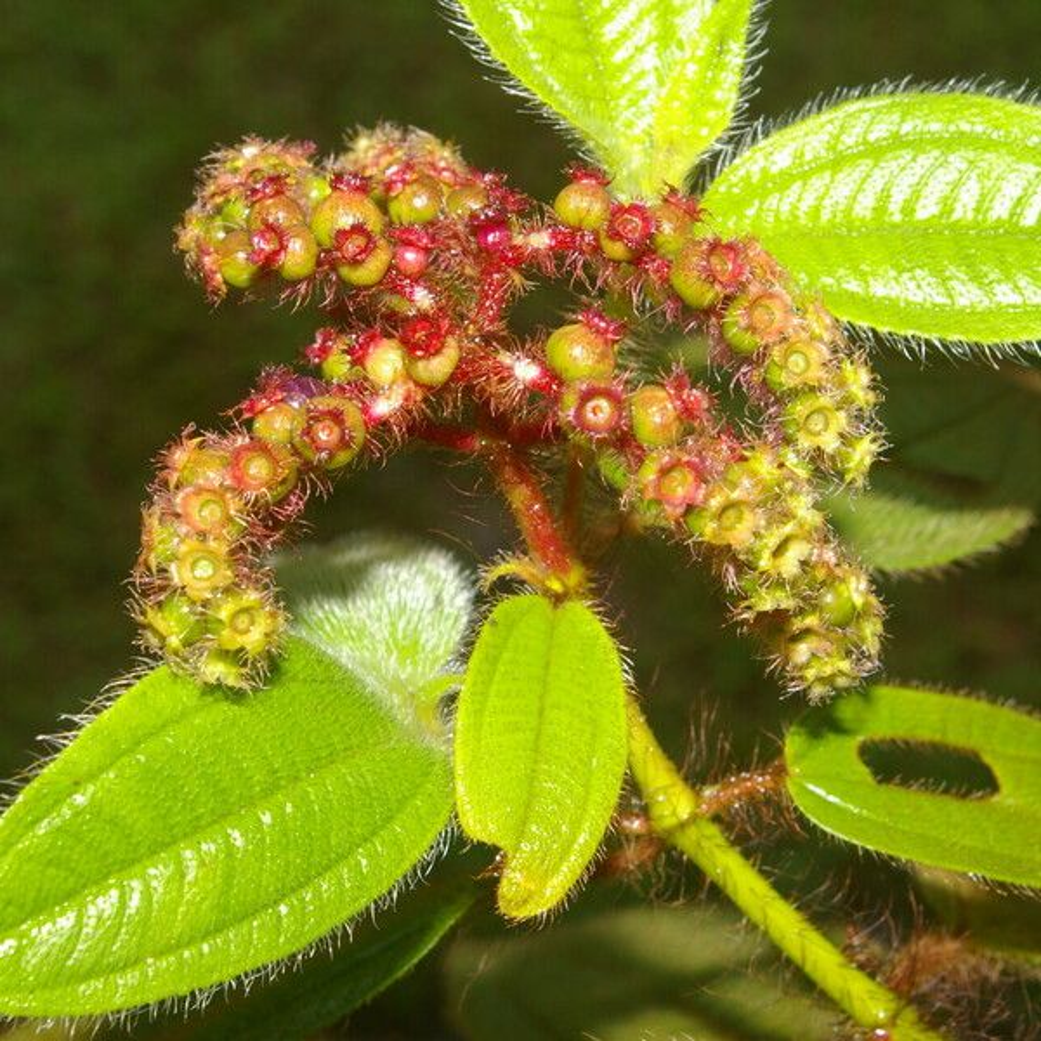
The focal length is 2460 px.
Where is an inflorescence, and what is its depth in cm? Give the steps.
Pixel: (488, 387)
Edge pixels: (207, 294), (878, 434)
Size in pixels = sqrt((878 - 207)^2 + (434 - 294)^2) = 685 px
Physical size ≈ 4.9 cm
Distance from the camera = focal length * physical size / size in pixels = 2460 * 4.9 / 685 = 17.6 cm
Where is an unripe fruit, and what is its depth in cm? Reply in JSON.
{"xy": [332, 432], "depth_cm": 17.0}
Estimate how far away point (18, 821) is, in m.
0.169
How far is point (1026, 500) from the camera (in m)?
0.245
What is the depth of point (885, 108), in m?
0.195
